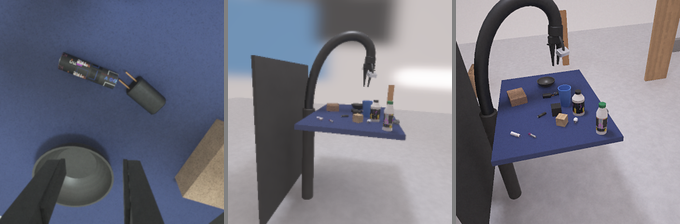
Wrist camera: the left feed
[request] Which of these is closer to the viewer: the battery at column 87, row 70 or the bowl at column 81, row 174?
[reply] the battery
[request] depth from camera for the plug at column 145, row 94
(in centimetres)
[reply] approximately 25.8 centimetres
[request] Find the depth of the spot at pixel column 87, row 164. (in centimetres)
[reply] approximately 33.1 centimetres
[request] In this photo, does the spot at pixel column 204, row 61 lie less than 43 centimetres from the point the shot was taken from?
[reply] yes
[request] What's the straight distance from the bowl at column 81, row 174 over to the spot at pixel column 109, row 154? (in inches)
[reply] approximately 2.3 inches
